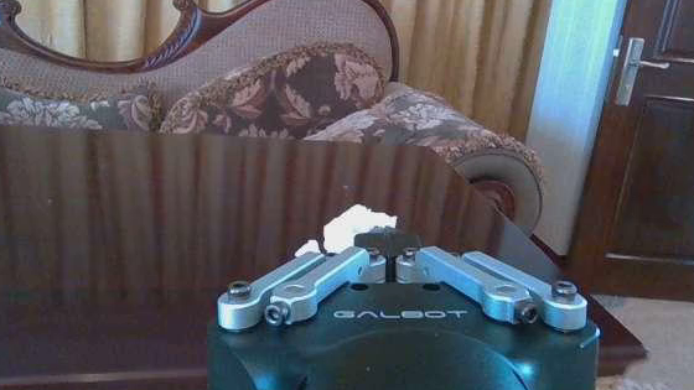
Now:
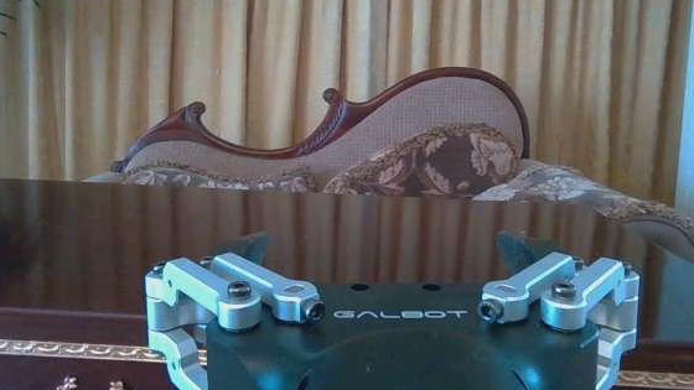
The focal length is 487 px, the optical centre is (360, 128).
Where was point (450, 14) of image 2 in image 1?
out of view
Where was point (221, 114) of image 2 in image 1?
[52, 16]
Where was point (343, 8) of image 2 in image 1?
out of view
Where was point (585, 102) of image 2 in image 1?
[459, 25]
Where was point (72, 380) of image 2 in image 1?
out of view
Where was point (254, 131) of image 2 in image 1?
[97, 39]
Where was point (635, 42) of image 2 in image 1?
out of view
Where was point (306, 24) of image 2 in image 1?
out of view
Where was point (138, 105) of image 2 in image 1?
out of view
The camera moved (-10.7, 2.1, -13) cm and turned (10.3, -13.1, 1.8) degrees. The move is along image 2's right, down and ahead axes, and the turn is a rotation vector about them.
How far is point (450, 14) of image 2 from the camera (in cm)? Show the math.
Same point in image 1: out of view, so can't triangulate
Estimated depth ≈ 251.1 cm
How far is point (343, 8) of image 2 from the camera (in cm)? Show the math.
Same point in image 1: out of view, so can't triangulate
Estimated depth ≈ 247.4 cm
